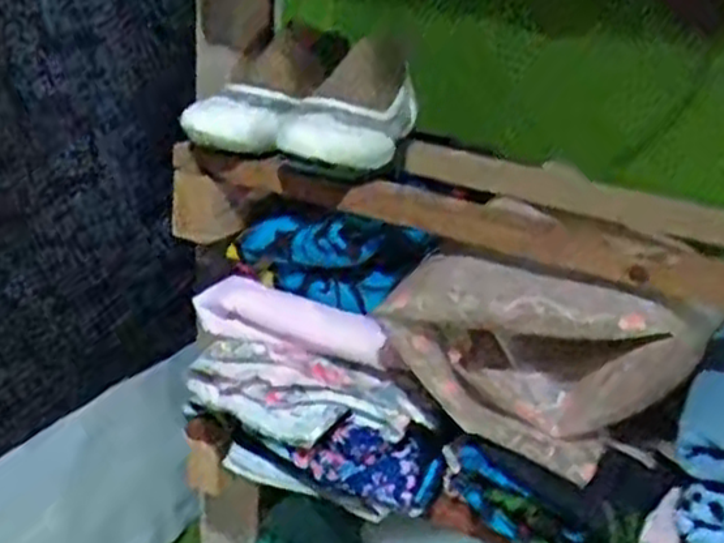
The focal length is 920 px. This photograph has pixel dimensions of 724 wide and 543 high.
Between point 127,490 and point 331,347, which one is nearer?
point 331,347

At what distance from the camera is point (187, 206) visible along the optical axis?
772 mm

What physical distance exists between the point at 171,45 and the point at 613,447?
501 millimetres

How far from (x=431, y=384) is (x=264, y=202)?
210 mm

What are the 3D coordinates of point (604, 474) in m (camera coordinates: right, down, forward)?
(0.171, 0.143, 0.642)

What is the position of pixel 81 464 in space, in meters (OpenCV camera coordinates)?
(-0.266, 0.183, 0.886)

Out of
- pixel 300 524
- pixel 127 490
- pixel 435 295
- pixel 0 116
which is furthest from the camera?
pixel 300 524

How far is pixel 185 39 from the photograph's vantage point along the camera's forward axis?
82.0 cm

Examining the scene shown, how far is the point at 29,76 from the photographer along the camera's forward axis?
0.722m

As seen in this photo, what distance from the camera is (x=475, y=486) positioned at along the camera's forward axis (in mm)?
664

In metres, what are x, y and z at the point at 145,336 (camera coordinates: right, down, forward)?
(-0.200, 0.060, 0.860)

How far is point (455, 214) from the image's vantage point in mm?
673

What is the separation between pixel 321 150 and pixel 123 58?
23.6 centimetres

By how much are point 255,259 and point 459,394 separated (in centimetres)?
21.1

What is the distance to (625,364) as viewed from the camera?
601 millimetres

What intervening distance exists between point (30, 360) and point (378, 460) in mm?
298

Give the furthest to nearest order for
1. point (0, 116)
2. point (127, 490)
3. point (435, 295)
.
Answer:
point (127, 490) > point (0, 116) > point (435, 295)

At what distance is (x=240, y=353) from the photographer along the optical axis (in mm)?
762

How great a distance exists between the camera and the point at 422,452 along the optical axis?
732 millimetres

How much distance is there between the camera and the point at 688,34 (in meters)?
0.616

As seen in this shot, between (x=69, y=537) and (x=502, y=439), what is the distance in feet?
1.508

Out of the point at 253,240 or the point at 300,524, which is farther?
the point at 300,524

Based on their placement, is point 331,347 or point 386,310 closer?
point 386,310
